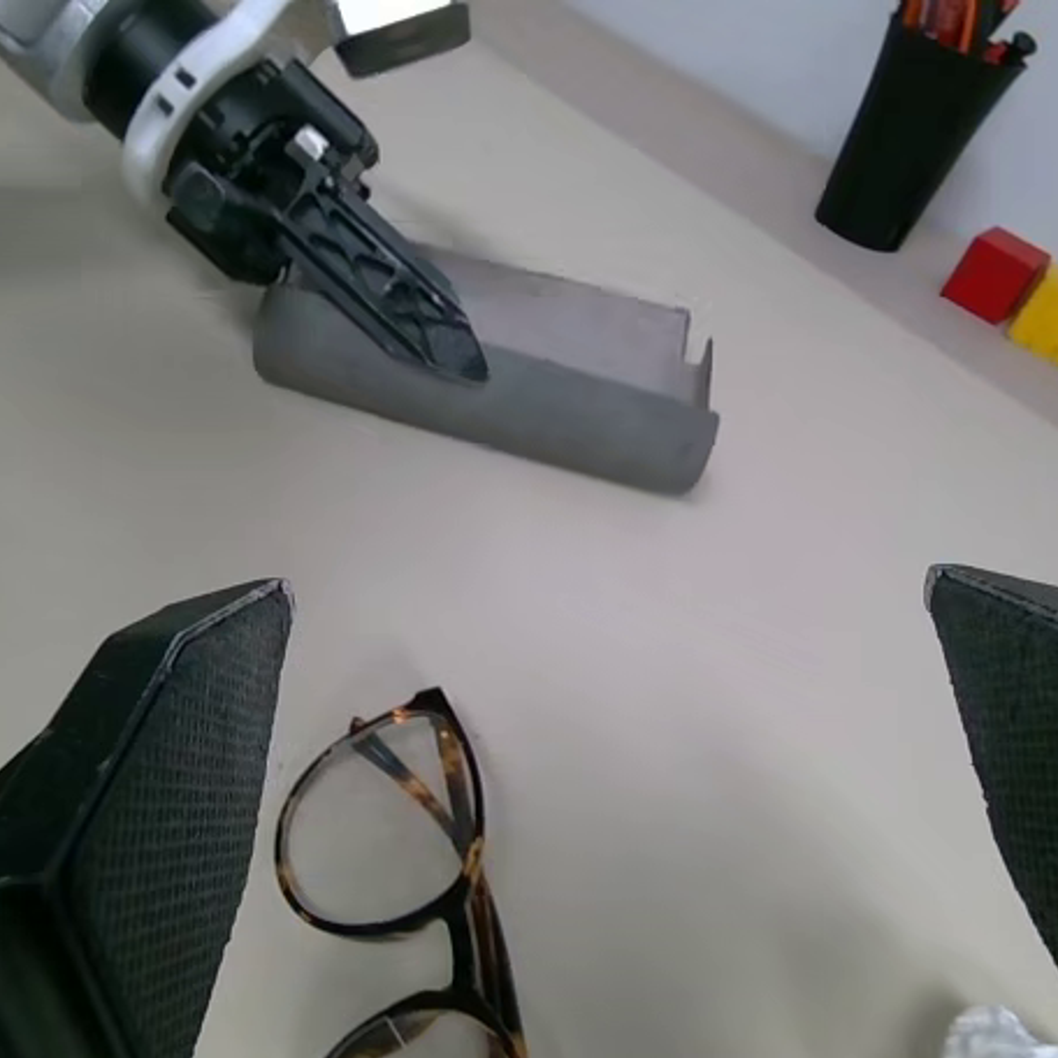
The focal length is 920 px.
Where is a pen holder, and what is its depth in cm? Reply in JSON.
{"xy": [864, 186], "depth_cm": 54.6}
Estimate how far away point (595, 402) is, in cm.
31.6
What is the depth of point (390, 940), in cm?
19.9
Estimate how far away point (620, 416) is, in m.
0.32
